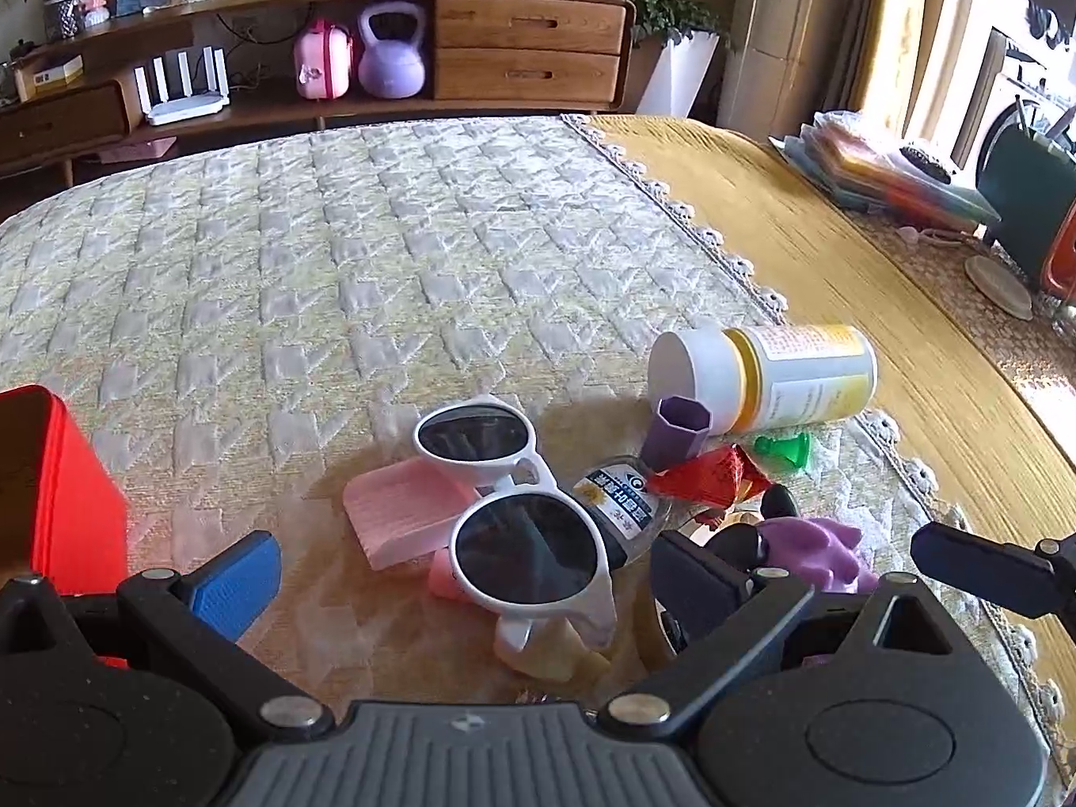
Question: Set the gripper width for the pink soap-like block near (404, 508): how wide is it?
Answer: roughly 4.4 cm

Question: Depth to the small labelled bottle near (629, 515), please.
Answer: roughly 19.9 cm

